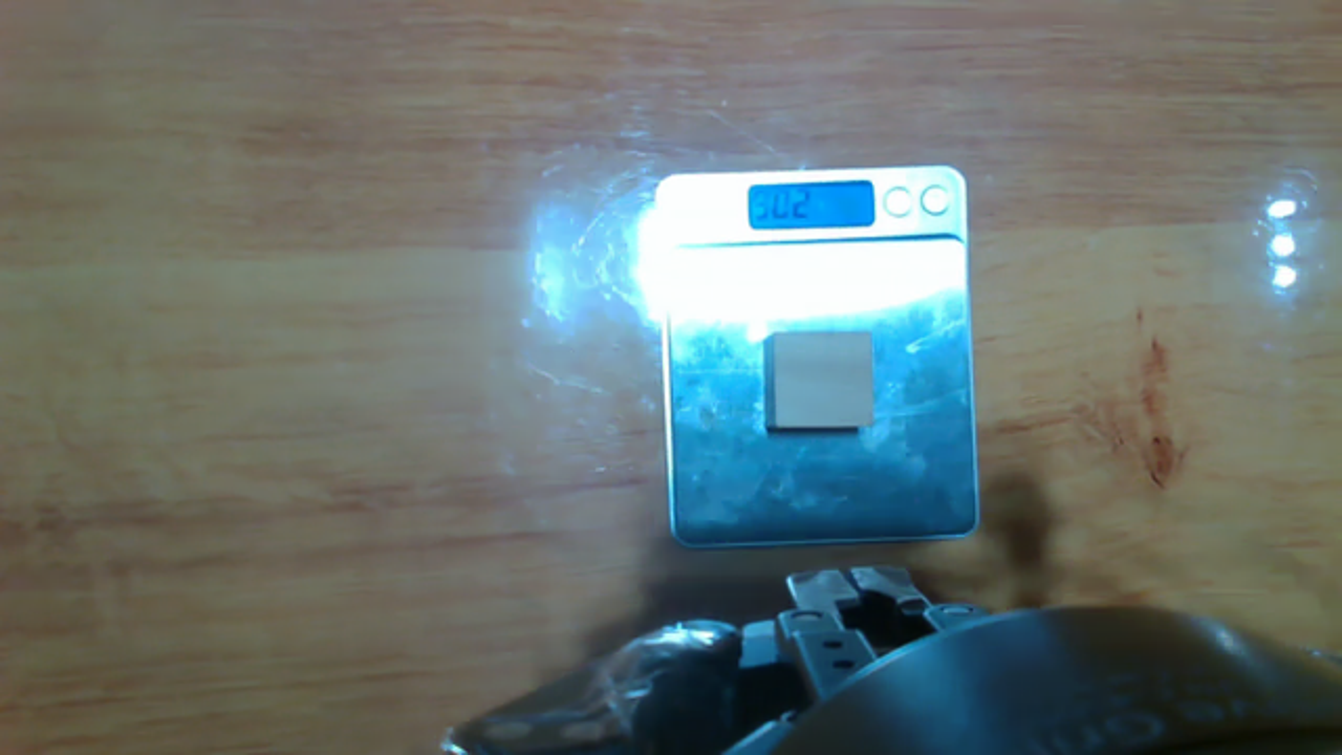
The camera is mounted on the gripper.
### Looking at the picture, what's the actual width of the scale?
10.4 centimetres.

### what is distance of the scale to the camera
31.9 centimetres.

